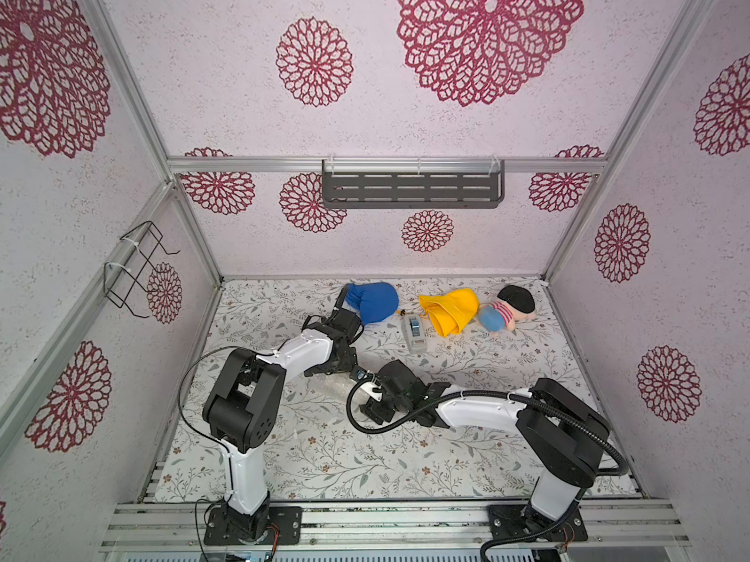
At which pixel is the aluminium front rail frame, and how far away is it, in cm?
(330, 525), 77.2 cm
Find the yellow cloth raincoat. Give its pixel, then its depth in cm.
(449, 311), 104.5 cm
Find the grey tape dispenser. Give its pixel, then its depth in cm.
(414, 323), 104.0 cm
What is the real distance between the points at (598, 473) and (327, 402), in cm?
63.2
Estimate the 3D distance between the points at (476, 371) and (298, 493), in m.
0.568
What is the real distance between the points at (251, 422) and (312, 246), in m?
0.782
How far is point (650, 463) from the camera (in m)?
0.841
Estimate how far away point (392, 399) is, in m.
0.765
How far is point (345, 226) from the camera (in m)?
1.126
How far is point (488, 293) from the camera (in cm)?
119.5
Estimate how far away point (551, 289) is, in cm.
127.6
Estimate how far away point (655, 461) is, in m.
0.829
